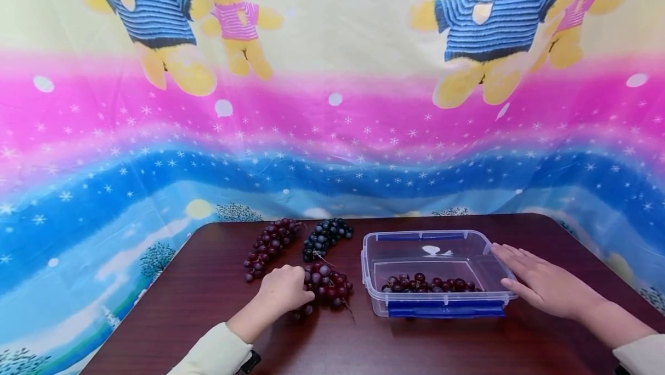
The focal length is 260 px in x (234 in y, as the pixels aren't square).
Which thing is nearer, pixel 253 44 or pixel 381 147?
pixel 253 44

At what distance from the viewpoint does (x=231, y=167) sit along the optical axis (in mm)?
630

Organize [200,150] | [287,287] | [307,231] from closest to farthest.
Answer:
[287,287]
[200,150]
[307,231]

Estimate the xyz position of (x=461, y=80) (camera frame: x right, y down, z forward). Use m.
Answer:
(0.229, -0.212, 0.457)

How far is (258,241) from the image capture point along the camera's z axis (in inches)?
24.85

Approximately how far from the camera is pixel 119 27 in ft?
1.63

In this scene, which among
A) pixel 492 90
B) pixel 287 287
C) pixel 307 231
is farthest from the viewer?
pixel 307 231

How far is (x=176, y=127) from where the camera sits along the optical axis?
1.972ft

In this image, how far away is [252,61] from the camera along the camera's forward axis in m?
0.50

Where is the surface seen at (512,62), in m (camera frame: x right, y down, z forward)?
(0.309, -0.240, 0.440)

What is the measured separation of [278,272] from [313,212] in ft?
1.01

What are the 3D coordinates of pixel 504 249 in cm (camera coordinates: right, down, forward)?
(32.5, 13.1, 48.3)

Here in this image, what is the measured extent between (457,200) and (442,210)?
5.0 centimetres

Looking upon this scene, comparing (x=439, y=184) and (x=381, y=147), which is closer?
(x=381, y=147)

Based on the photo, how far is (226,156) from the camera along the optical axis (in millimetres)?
607

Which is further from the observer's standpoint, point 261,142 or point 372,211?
point 372,211

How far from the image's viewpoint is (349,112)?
531mm

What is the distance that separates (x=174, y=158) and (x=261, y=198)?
0.790 feet

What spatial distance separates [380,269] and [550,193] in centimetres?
51.3

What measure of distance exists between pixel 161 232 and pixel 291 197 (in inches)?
13.14

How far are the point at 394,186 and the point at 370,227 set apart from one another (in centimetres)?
16.3

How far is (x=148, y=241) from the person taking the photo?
60.4cm

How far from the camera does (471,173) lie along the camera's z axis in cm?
65.0
